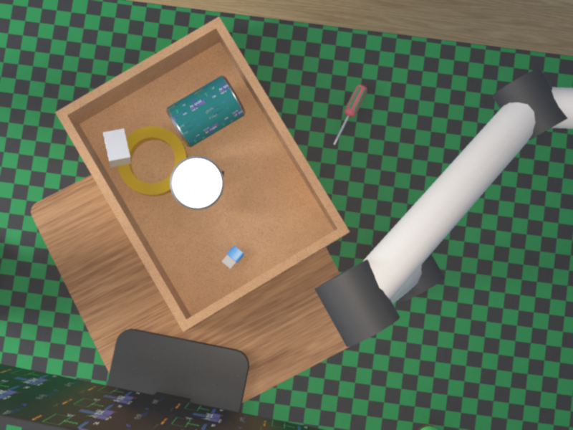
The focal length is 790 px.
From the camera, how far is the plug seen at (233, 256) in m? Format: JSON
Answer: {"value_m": 1.29}
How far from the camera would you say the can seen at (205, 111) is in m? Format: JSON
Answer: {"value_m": 1.25}
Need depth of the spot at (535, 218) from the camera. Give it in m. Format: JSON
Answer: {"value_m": 1.31}
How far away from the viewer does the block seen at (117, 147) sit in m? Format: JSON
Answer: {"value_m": 1.25}
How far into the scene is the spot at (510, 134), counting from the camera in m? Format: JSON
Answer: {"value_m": 1.04}
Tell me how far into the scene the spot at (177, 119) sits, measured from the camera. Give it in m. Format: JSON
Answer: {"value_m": 1.25}
